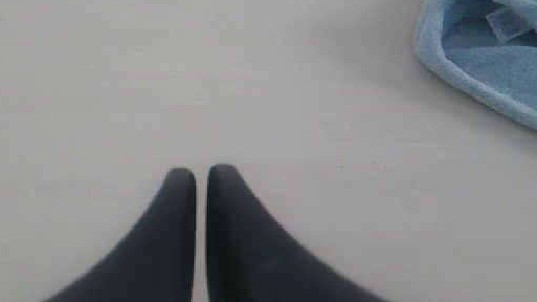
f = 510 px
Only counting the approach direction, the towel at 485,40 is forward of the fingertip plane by 35 cm.
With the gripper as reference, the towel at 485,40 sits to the right.
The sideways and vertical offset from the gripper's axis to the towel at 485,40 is 25 cm to the right and 5 cm down.
